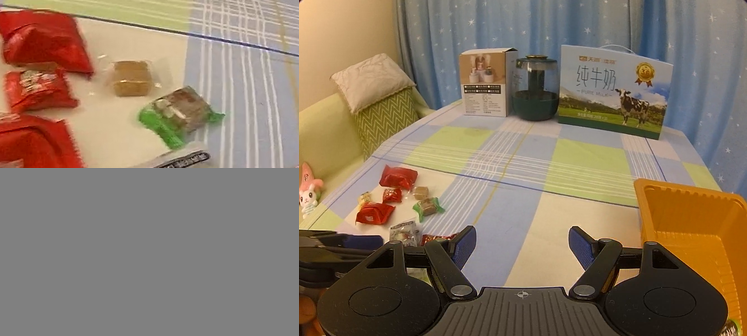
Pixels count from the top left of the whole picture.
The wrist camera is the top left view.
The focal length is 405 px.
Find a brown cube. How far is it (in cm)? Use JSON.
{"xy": [130, 77], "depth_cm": 23.1}
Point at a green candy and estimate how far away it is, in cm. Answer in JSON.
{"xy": [178, 113], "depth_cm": 21.3}
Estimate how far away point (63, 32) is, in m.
0.224
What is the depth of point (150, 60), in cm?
26.2
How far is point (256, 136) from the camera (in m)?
0.232
